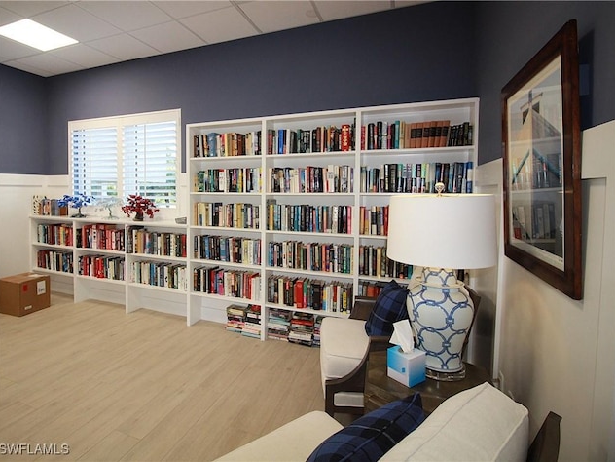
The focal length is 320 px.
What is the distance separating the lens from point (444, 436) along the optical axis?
602 mm

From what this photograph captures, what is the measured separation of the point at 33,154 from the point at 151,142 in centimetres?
182

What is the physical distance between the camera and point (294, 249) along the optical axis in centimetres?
284

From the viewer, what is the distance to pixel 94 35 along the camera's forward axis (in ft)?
10.2

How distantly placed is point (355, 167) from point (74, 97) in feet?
12.6

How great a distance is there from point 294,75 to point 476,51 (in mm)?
1511

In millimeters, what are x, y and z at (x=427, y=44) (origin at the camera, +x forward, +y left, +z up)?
(2577, -974, 1511)

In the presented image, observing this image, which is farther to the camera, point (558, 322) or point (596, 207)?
point (558, 322)

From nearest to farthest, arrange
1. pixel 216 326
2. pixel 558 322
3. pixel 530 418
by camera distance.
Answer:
pixel 558 322 < pixel 530 418 < pixel 216 326

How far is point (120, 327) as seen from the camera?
317 centimetres

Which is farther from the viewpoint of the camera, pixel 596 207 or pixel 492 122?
pixel 492 122

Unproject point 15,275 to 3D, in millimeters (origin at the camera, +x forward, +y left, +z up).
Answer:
(3748, 3463, -524)

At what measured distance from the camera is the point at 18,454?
5.26 ft

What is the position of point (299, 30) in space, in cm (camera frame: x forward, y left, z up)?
(294, 8, 185)

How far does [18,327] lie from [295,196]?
117 inches

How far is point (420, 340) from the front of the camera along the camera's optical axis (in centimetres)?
133

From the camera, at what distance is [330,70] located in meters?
2.85

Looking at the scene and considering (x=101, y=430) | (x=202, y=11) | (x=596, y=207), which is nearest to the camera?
(x=596, y=207)

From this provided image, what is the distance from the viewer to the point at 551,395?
1073mm

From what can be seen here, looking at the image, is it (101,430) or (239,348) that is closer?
(101,430)

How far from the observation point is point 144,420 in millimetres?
1859

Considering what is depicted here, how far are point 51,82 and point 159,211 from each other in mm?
2478

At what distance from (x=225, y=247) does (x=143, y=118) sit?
186 centimetres
